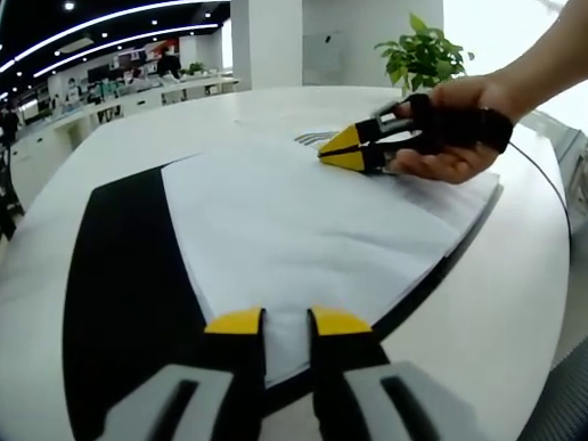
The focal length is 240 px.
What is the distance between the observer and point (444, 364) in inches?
3.72

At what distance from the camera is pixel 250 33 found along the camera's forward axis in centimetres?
206.8

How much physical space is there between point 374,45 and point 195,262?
3.165 metres

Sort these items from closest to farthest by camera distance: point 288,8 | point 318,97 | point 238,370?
point 238,370 → point 318,97 → point 288,8

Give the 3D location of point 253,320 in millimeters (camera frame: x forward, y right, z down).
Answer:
(103, -18, 47)

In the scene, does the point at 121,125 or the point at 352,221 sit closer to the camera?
the point at 352,221

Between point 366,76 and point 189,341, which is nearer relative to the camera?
point 189,341

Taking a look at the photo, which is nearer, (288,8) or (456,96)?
(456,96)

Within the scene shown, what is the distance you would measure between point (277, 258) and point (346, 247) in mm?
49

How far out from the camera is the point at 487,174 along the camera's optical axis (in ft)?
0.820

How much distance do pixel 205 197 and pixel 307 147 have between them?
152 millimetres

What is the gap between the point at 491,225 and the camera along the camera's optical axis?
0.186 meters

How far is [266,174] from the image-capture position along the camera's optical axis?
25.6 cm

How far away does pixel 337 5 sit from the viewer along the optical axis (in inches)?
90.64

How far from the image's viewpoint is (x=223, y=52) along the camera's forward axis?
16.821 feet

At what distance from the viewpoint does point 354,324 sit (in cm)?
9.5

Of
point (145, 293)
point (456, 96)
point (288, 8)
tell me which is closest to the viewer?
point (145, 293)

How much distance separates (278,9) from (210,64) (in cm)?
440.3

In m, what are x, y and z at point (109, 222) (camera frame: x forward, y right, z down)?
(0.191, -0.186, 0.006)

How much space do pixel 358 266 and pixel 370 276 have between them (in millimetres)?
11

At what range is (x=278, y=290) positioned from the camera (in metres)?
0.139

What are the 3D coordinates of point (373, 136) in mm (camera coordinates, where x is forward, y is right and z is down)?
(218, 79, -82)

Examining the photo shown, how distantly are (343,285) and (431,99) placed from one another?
198mm
